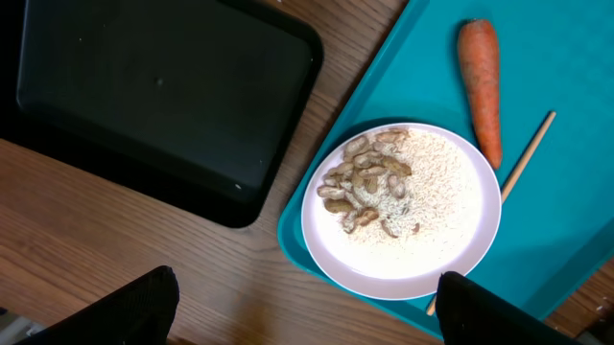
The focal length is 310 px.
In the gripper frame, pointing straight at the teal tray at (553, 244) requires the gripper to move down.
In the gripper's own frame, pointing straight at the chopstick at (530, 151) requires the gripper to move down.
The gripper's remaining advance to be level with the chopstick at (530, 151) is 19.5 cm.
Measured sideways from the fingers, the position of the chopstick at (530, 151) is 20.5 cm to the right.
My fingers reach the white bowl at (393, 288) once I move 9.1 cm to the right, 18.2 cm down and 17.0 cm forward.
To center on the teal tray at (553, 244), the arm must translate right.
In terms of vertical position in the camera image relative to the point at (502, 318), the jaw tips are further up.
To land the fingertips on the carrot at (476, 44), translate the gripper 13.1 cm to the right, 5.6 cm up and 18.9 cm forward.
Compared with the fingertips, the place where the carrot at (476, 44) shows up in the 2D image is higher.
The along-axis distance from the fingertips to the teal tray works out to 18.3 cm.
